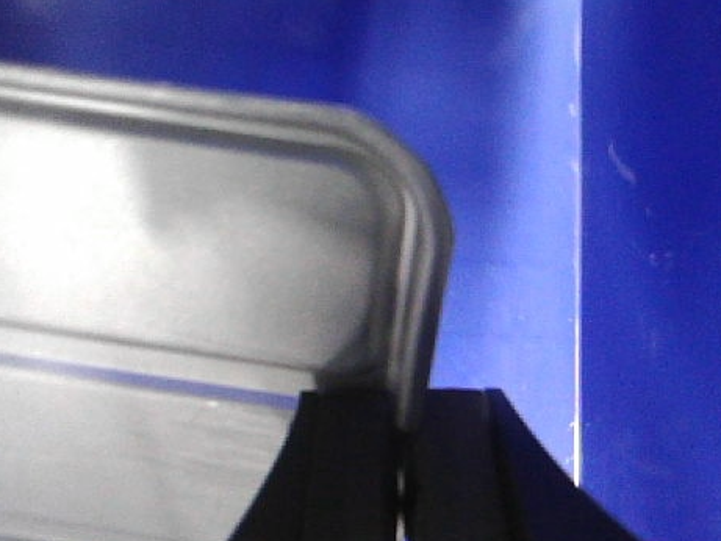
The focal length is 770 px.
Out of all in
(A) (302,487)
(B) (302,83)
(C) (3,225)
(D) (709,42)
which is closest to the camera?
(A) (302,487)

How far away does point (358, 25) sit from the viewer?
0.366 meters

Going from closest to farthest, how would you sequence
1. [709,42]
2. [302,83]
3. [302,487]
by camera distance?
[302,487] < [709,42] < [302,83]

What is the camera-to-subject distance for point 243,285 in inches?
4.54

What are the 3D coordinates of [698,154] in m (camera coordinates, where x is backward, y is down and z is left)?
(-0.284, -0.044, -0.127)

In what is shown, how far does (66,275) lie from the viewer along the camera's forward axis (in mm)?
123

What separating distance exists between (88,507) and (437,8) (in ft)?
0.974

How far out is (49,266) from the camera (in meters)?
0.123

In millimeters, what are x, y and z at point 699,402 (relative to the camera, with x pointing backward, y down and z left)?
(-275, 47, -121)

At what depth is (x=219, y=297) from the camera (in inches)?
4.62

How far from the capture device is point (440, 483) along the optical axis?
0.307ft

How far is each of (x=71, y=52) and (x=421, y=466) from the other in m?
0.316

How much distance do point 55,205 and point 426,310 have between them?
57mm

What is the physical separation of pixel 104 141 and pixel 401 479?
0.062 meters

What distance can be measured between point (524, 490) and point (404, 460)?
1.9 centimetres

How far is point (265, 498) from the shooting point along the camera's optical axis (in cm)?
9.0

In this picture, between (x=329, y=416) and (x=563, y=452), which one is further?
(x=563, y=452)

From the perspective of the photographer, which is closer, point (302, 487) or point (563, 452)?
point (302, 487)

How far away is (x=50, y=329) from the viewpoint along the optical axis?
126 mm

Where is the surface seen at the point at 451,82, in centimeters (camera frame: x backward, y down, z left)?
(-36.8, -9.1, -4.4)

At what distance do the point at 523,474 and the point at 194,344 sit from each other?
0.180 feet

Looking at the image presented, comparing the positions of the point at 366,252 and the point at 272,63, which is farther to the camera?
the point at 272,63

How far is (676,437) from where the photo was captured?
0.948 ft
